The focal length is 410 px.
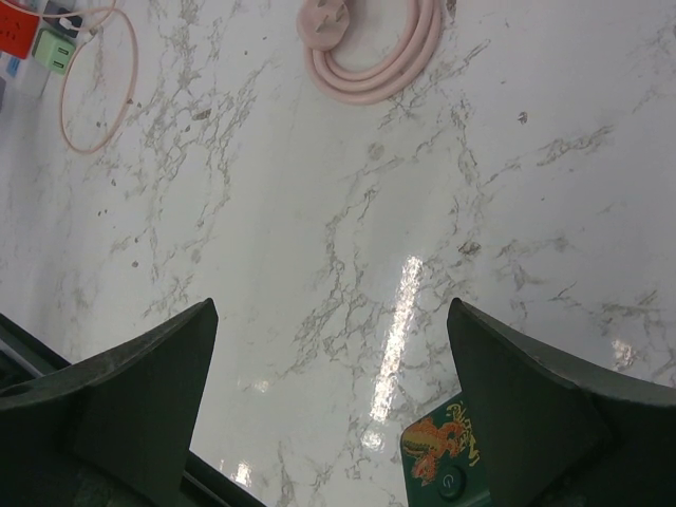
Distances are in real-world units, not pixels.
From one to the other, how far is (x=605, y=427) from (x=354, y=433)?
0.243 metres

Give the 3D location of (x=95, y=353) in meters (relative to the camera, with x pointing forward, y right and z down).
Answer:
(0.454, -0.267, 0.110)

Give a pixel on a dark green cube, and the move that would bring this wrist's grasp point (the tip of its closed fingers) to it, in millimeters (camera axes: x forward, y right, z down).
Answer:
[449,465], offset (39, 54, 76)

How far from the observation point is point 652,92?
8.36 inches

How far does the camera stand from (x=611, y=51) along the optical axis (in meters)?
0.223

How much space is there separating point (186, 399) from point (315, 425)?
0.661ft

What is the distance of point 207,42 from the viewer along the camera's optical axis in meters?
0.397

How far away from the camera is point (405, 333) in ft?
0.891

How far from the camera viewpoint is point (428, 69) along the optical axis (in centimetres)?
27.7

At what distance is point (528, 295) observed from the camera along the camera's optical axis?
0.235 m

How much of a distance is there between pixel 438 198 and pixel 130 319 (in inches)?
13.29

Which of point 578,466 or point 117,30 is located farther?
point 117,30

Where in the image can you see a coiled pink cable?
(370, 53)

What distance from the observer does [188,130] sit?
400 mm

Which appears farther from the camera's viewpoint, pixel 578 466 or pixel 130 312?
pixel 130 312

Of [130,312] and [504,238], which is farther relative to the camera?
[130,312]

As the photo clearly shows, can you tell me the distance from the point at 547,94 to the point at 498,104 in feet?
0.090

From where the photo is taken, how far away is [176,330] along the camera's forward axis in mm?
115

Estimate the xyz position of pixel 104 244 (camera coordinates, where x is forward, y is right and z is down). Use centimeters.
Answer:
(46.0, -26.1, -1.1)
